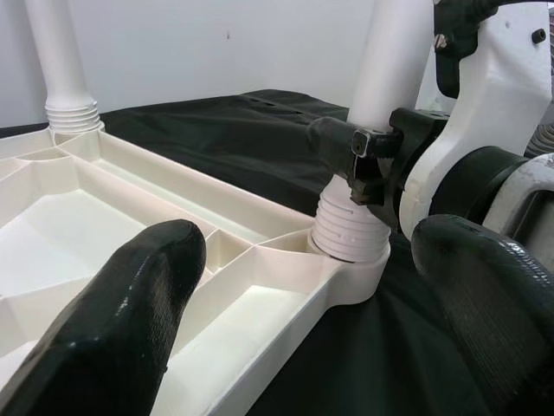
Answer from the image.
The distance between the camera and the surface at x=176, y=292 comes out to 0.078 metres.
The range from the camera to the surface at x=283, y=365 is 0.191 metres.
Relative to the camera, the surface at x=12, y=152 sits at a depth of 0.308 metres.
